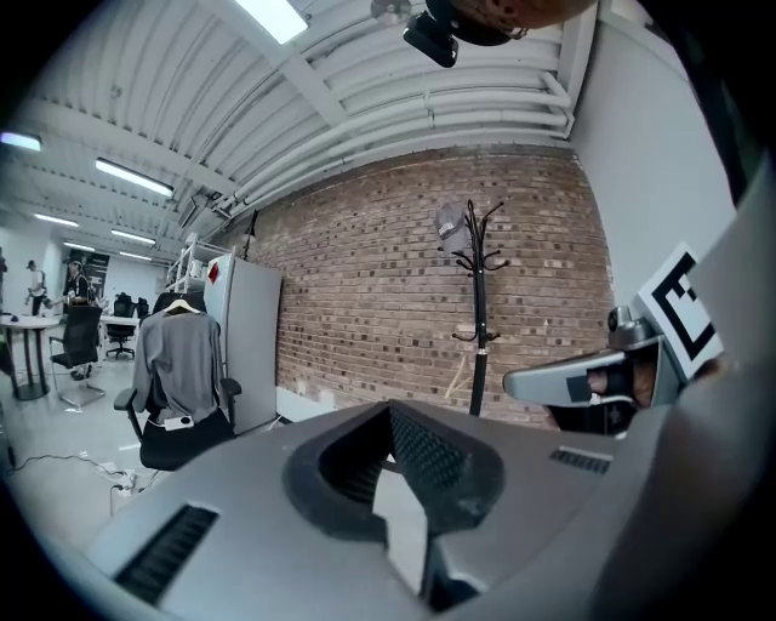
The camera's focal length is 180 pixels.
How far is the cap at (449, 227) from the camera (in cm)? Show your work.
Physical size ≈ 13.2 cm
Edge pixels: (436, 231), (465, 224)
Apparent size = sqrt((465 - 436)^2 + (231 - 224)^2) = 30 px
Distance = focal length * physical size / apparent size = 180 * 13.2 / 30 = 79.2 cm
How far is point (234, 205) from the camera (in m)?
2.005
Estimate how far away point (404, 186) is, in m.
1.355
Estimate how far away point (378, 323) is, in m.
1.328
